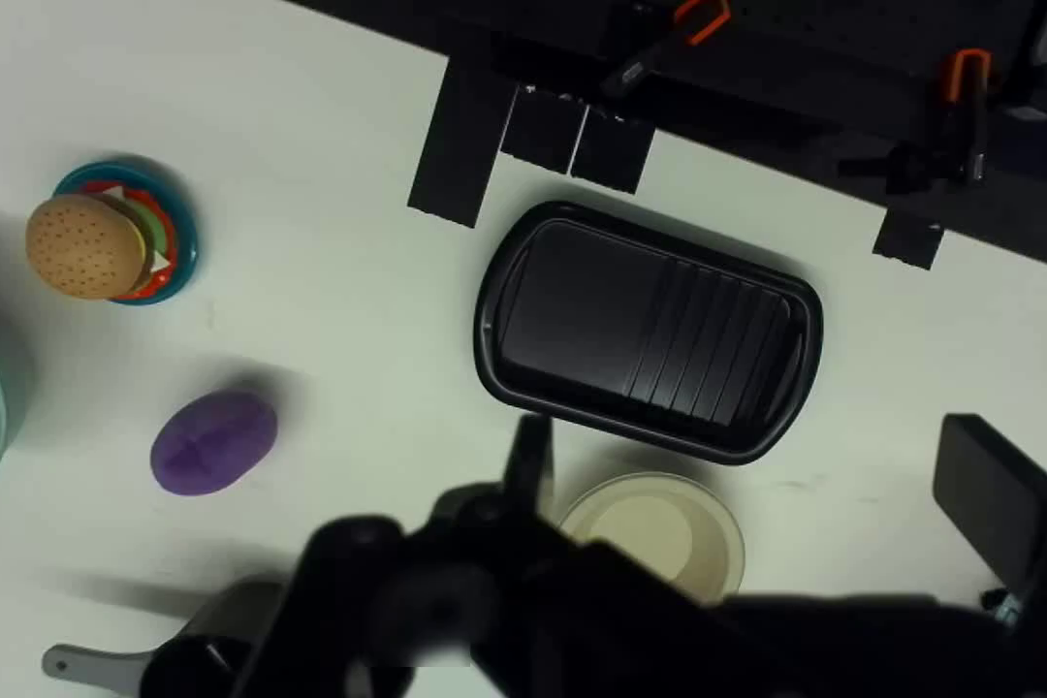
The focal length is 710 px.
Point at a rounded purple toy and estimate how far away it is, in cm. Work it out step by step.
Location: (217, 437)
Edge pixels: (185, 407), (240, 476)
Size in pixels = √((240 - 185)² + (476 - 407)²) = 88 px
Real size ≈ 5.9 cm
Distance from the camera = focal length × real size / size in pixels = 710 × 5.9 / 88 = 47.6 cm
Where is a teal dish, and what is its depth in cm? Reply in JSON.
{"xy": [110, 171], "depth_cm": 47.5}
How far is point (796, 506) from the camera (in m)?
0.599
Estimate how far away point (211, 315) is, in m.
0.521
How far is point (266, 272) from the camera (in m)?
0.516
